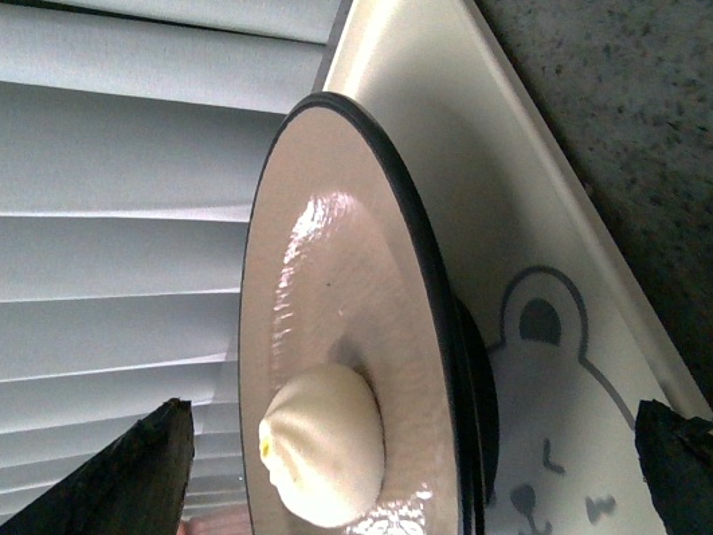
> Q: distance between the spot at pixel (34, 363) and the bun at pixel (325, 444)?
510 mm
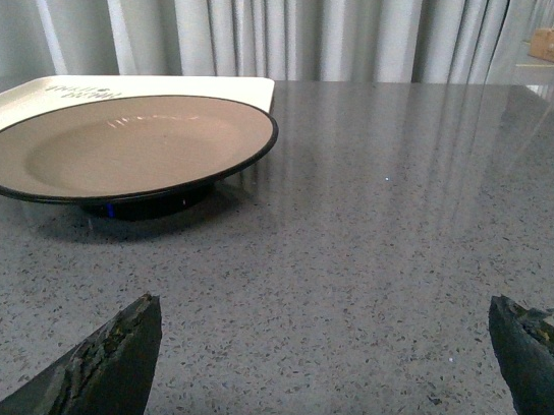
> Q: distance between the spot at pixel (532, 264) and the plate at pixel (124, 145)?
349 mm
